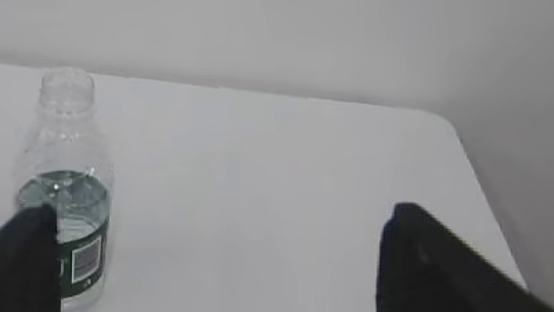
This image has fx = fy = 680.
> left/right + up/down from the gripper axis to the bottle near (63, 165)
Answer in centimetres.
8.3 cm left; 12.9 cm down
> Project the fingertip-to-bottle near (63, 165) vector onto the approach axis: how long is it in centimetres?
Around 23.8 cm
